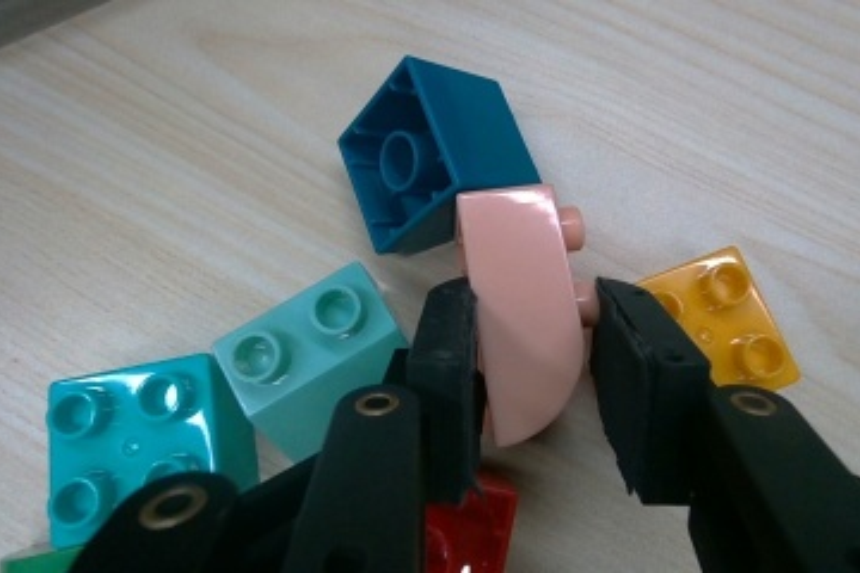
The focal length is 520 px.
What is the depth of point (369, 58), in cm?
14.2
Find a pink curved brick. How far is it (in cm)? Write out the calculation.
Pixel: (514, 237)
Edges: (517, 190), (537, 430)
Size in the image = sqrt((537 - 517)^2 + (430 - 190)^2) = 241 px
Actual size: about 4.1 cm
Depth = focal length * actual size / size in the image = 520 * 4.1 / 241 = 8.8 cm
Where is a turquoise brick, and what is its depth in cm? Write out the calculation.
Pixel: (306, 352)
Edges: (244, 409), (396, 320)
Size in the image = sqrt((396 - 244)^2 + (409 - 320)^2) = 176 px
Actual size: about 3.1 cm
Depth = focal length * actual size / size in the image = 520 * 3.1 / 176 = 9.2 cm
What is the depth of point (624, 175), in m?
0.137
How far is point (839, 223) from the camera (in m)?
0.136
